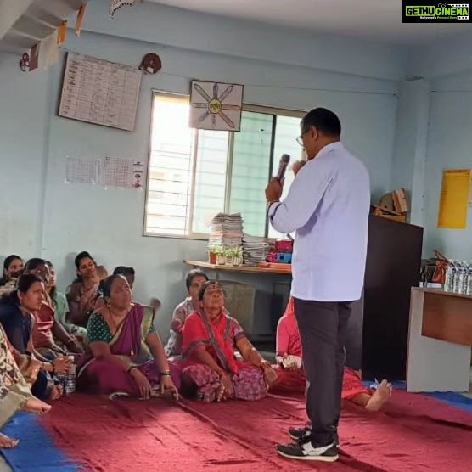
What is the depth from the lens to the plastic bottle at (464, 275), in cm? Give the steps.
Opposite edges: (464, 260), (464, 294)
Physical size across the line of sight ≈ 21.2 cm
Size in the image = 294 - 260 = 34 px
Focal length ≈ 730 px
Depth = focal length * physical size / size in the image = 730 * 21.2 / 34 = 455.2 cm
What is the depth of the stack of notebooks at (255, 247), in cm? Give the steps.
Opposite edges: (252, 235), (252, 265)
Physical size across the line of sight ≈ 26.7 cm
Size in the image = 265 - 235 = 30 px
Depth = focal length * physical size / size in the image = 730 * 26.7 / 30 = 649.7 cm
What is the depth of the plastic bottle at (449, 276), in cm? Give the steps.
Opposite edges: (450, 260), (449, 292)
Physical size across the line of sight ≈ 20.5 cm
Size in the image = sqrt((450 - 449)^2 + (292 - 260)^2) = 32 px
Depth = focal length * physical size / size in the image = 730 * 20.5 / 32 = 467.7 cm
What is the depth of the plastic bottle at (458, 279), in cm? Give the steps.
Opposite edges: (458, 260), (459, 293)
Physical size across the line of sight ≈ 20.8 cm
Size in the image = sqrt((459 - 458)^2 + (293 - 260)^2) = 33 px
Depth = focal length * physical size / size in the image = 730 * 20.8 / 33 = 460.1 cm
